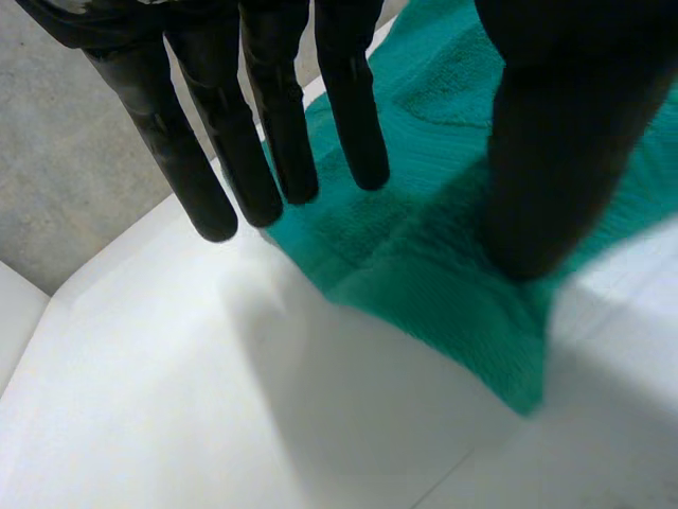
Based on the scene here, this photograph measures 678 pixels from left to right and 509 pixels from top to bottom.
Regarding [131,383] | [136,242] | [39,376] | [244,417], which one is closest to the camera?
[244,417]

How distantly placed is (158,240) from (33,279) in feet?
0.813

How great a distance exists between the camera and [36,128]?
484 millimetres

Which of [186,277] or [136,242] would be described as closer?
[186,277]

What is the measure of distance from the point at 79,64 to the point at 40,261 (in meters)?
0.250

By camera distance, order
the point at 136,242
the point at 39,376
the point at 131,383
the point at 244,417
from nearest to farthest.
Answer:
the point at 244,417, the point at 131,383, the point at 39,376, the point at 136,242

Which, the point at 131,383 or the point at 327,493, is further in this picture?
the point at 131,383

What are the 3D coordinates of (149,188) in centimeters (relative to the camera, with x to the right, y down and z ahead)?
(-25.3, -9.3, 55.2)

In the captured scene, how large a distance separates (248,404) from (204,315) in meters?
0.087

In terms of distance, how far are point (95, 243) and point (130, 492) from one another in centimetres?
43.7

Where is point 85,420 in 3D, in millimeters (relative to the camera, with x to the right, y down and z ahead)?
(-162, 103, 262)

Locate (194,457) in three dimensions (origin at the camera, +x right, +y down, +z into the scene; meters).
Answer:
(-0.067, 0.092, 0.190)

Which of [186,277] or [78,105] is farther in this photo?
[78,105]

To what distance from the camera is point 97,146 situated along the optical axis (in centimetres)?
51.4

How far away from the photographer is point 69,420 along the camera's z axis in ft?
0.891

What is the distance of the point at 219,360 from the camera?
0.737 ft

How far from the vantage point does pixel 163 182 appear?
556mm

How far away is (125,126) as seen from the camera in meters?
0.518

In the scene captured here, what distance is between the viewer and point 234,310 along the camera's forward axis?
9.71 inches

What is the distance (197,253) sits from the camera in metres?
0.341

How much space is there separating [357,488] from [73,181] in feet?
1.763

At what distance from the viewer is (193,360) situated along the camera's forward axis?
23.9cm

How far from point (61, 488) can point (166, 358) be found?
0.086 m
